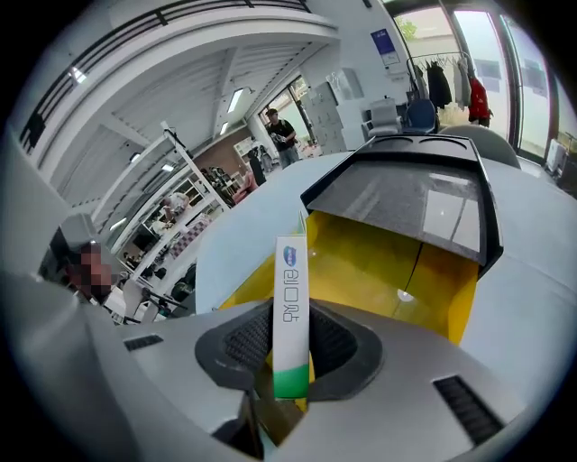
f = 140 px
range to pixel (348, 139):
2.4 meters
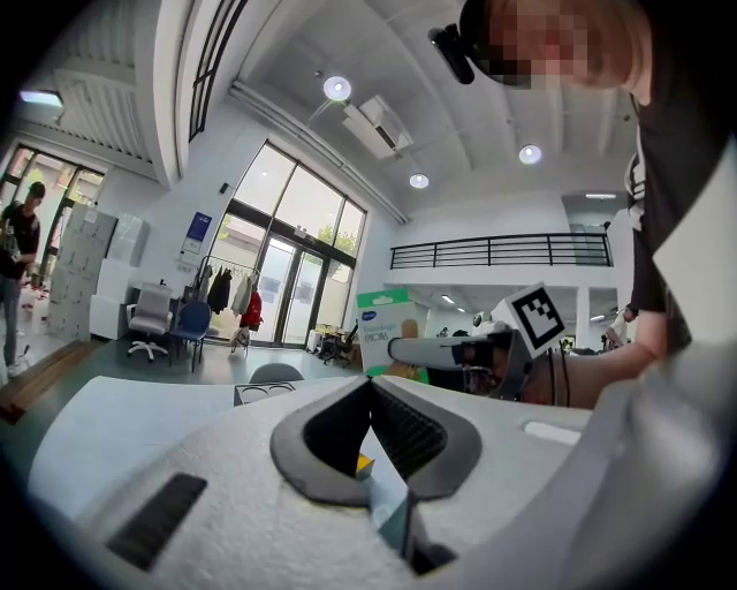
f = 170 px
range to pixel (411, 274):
5.3 meters
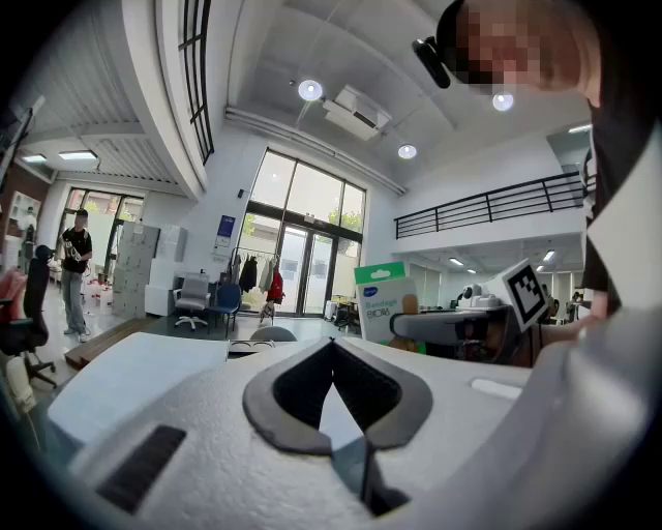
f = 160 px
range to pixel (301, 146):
3.9 meters
